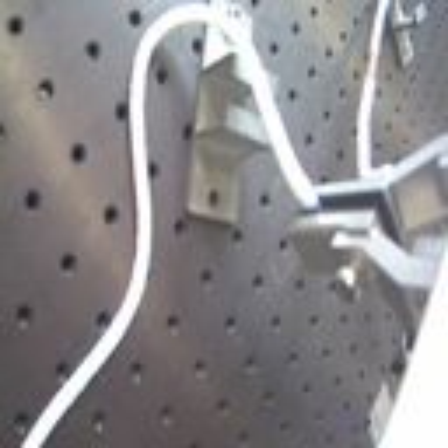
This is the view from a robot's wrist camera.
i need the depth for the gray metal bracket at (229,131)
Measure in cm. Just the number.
15.4
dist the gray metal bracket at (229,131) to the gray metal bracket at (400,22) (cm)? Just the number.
22.4
